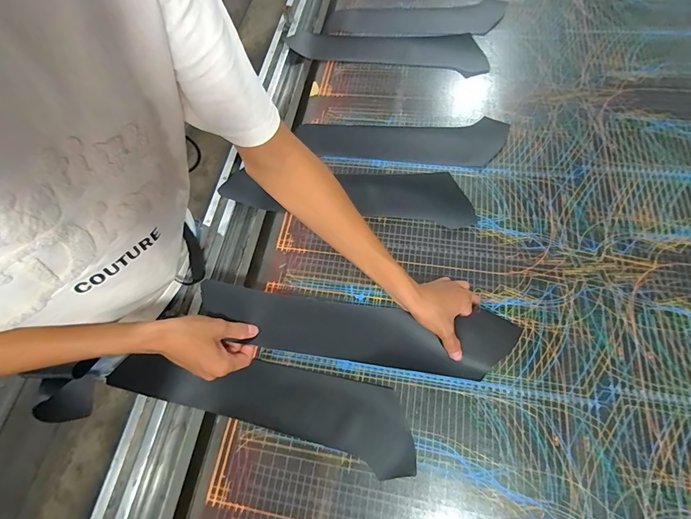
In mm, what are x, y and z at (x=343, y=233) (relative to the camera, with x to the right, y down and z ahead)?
(-2, -33, 435)

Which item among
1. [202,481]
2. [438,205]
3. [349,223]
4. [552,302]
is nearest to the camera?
[349,223]

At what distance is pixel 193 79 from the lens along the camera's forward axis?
0.928 ft

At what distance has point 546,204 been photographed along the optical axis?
62.6 centimetres

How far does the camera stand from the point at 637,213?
0.608 meters

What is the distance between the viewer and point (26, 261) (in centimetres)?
27.5

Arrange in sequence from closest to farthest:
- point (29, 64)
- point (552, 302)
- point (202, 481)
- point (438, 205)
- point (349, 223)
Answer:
point (29, 64), point (349, 223), point (202, 481), point (552, 302), point (438, 205)

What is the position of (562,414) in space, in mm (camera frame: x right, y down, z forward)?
(301, 216, 488)

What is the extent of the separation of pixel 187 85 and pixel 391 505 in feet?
1.735

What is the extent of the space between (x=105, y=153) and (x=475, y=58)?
78.3cm

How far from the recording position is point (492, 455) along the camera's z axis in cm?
47.5

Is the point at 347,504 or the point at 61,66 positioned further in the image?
the point at 347,504

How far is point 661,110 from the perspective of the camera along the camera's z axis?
0.697 m

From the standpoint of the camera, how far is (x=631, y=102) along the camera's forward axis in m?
0.711

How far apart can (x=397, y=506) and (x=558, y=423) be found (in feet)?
0.811

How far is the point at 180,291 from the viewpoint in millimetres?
579

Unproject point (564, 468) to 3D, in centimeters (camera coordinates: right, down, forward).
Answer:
(28.9, 27.6, 46.4)

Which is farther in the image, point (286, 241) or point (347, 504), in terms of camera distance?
point (286, 241)

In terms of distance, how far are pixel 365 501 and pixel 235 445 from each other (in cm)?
19.7

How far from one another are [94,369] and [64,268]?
361 millimetres

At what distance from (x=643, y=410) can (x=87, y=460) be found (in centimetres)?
157.5

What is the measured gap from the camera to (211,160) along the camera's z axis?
102.5cm

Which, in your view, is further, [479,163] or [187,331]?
[479,163]
